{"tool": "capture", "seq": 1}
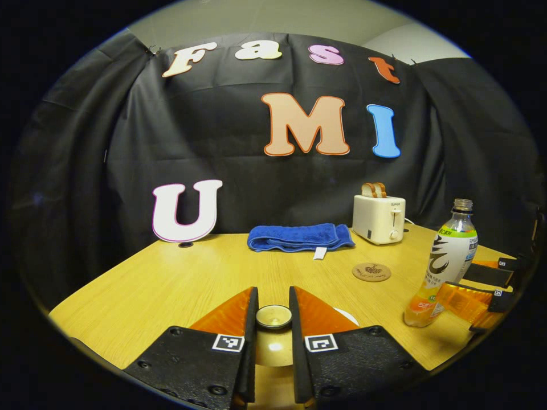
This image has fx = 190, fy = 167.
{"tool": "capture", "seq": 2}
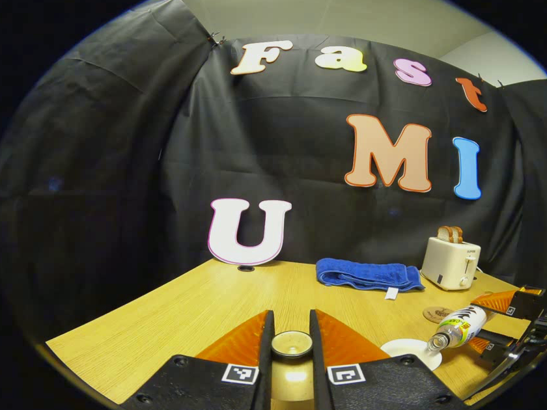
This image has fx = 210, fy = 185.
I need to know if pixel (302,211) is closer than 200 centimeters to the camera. Yes
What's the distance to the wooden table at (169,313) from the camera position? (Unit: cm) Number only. 28.3
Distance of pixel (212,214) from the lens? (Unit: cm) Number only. 78.5
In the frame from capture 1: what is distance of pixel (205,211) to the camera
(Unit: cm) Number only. 65.9
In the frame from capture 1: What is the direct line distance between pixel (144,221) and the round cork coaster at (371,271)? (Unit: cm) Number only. 81.1
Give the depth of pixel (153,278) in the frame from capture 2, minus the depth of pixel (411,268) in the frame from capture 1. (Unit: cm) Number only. 32.4
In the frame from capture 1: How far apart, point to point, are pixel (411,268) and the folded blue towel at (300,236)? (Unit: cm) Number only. 34.7
